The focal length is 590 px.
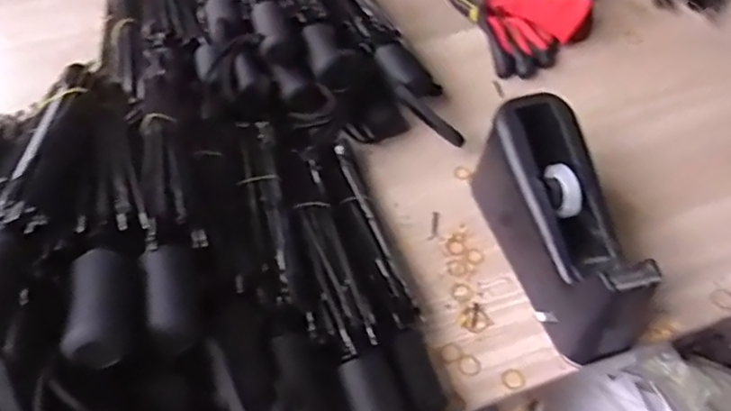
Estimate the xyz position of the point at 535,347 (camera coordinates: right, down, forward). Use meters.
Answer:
(0.138, 0.115, 0.478)

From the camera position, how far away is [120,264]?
0.330m

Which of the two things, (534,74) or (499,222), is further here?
(534,74)

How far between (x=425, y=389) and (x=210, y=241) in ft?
0.614

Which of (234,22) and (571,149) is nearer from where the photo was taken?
(571,149)

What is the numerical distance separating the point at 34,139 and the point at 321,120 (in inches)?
9.48

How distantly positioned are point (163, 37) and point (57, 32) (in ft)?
0.833

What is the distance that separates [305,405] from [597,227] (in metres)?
0.256

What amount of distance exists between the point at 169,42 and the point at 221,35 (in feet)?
0.223

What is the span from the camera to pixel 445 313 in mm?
497

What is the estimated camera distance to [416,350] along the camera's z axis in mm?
449

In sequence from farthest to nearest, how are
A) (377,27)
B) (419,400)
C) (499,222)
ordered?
1. (377,27)
2. (499,222)
3. (419,400)

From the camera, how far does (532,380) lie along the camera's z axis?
459 mm

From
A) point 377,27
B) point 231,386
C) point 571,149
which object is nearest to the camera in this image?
point 231,386

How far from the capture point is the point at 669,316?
1.581 ft

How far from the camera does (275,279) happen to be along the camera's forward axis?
40.7cm

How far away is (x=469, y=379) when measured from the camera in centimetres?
46.4

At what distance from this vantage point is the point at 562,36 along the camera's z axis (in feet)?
2.176

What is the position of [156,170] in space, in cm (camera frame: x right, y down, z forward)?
(-14.1, -2.3, 39.8)

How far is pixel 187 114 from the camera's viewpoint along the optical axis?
19.05 inches

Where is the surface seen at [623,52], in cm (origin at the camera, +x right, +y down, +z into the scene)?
(28.3, -16.8, 64.7)

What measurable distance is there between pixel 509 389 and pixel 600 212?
15.4 centimetres

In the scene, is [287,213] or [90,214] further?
[287,213]
